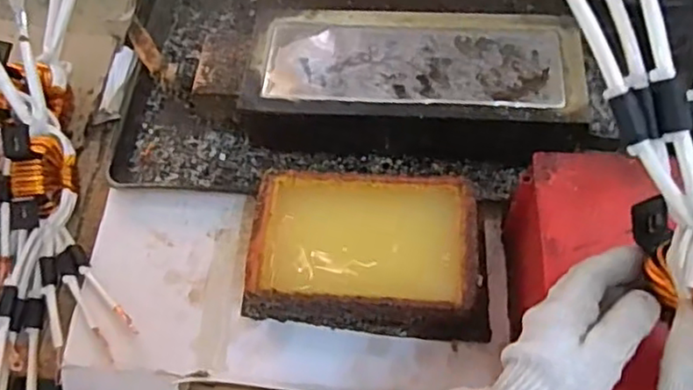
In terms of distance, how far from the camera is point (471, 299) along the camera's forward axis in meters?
0.550

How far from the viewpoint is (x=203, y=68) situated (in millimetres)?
686

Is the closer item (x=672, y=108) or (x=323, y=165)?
(x=672, y=108)

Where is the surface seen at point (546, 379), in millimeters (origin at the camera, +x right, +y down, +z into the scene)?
(123, 114, 401)

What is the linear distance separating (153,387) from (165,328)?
55 mm

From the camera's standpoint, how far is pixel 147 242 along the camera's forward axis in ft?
2.172

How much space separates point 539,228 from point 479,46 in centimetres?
22.5

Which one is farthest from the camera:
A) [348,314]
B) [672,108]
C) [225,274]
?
[225,274]

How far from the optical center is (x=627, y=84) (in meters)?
0.389

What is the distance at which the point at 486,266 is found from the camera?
630 mm

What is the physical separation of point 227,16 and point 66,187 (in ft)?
0.968

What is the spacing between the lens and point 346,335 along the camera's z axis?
61.4 centimetres

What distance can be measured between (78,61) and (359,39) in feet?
1.376

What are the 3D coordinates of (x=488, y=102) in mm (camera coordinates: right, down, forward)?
(137, -90, 631)

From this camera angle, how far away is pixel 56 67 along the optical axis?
2.438 ft

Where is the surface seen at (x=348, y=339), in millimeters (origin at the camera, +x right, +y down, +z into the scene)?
(2, 136, 613)

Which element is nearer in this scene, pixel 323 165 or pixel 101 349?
pixel 101 349

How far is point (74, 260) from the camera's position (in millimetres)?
655

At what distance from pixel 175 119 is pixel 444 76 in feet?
1.018

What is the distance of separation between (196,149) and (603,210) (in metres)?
0.425

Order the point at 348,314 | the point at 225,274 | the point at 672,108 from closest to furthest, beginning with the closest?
the point at 672,108
the point at 348,314
the point at 225,274

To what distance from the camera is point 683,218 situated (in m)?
0.393

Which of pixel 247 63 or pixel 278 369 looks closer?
pixel 278 369
